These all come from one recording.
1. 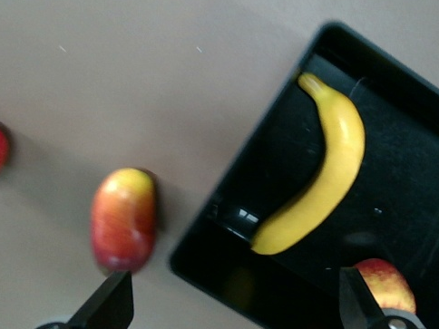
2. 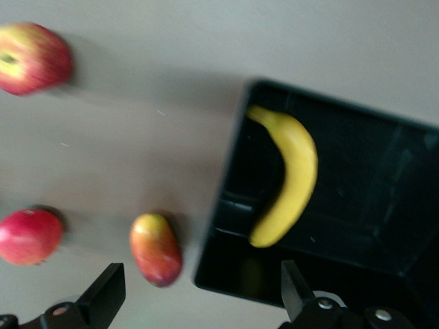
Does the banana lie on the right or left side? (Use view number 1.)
right
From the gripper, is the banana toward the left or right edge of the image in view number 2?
right
